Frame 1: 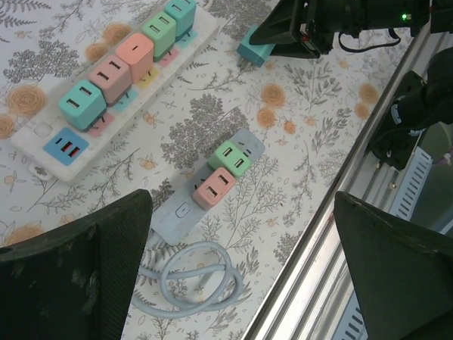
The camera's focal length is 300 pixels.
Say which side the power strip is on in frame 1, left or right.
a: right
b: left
b
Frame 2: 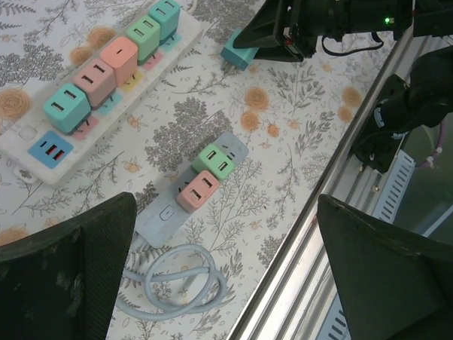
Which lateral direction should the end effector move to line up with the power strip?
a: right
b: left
b
